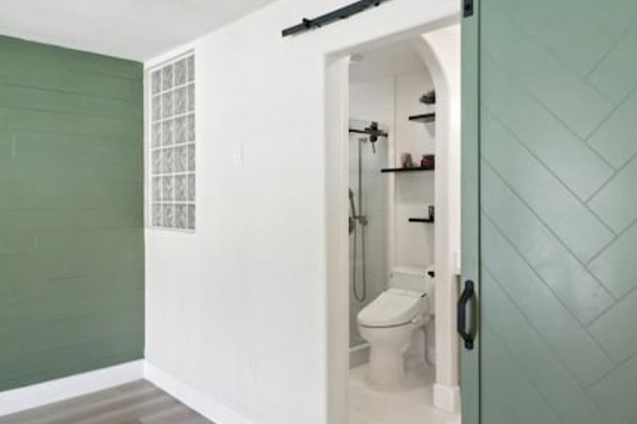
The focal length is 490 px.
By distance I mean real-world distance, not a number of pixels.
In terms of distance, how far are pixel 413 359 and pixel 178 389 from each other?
1.81 m

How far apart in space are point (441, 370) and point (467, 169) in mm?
2006

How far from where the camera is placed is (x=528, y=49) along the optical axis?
145 cm

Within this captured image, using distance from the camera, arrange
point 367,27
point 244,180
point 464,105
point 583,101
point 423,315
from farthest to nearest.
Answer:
point 423,315, point 244,180, point 367,27, point 464,105, point 583,101

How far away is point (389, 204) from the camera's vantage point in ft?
13.9

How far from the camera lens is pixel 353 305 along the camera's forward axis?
4.23 metres

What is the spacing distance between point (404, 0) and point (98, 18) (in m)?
1.95

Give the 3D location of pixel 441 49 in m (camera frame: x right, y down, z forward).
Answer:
(0.78, -1.03, 3.04)

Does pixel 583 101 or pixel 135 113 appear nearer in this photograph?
pixel 583 101

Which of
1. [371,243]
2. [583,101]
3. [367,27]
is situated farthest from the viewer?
[371,243]

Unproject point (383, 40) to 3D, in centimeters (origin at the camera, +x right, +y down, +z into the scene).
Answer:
(29, -75, 212)

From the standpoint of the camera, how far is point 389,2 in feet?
6.68

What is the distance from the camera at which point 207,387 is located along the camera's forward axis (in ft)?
10.8

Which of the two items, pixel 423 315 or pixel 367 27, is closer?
pixel 367 27

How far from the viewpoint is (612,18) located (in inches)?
49.5

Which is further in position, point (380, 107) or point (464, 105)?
point (380, 107)

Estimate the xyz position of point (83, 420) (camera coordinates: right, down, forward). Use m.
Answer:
(-1.47, 1.32, 3.31)

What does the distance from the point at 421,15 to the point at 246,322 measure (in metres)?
1.93

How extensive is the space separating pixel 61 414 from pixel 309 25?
2935 millimetres

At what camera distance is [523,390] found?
1.46 m

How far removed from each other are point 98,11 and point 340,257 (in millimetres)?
1958

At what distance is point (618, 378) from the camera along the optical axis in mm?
1255

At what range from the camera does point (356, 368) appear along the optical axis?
160 inches
